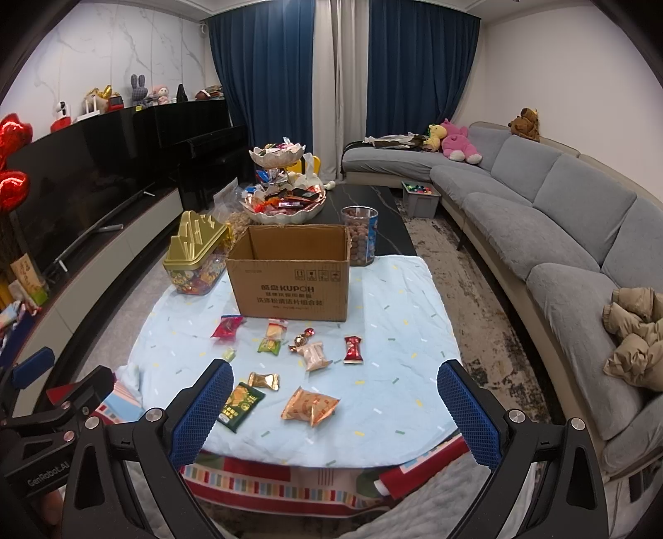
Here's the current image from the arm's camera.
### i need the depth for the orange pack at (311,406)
0.35 meters

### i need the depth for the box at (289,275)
0.46 meters

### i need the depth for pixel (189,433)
0.07 meters

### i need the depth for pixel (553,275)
0.68 meters

